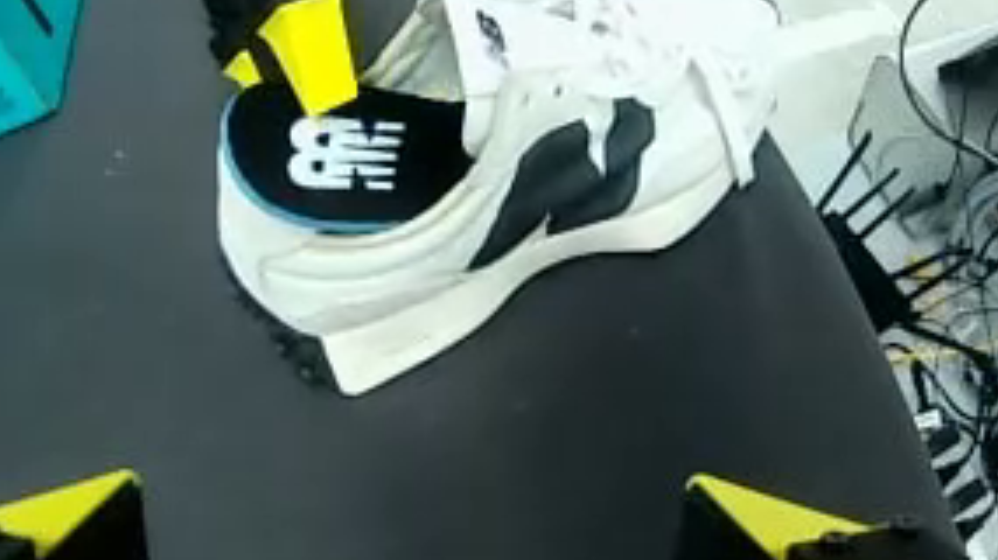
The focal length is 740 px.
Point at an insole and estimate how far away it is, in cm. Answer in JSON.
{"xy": [365, 162], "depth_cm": 26.4}
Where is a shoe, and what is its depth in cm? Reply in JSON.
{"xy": [569, 117], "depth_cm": 27.4}
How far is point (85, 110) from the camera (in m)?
0.46
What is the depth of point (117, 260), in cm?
38.4
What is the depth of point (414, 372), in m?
0.32
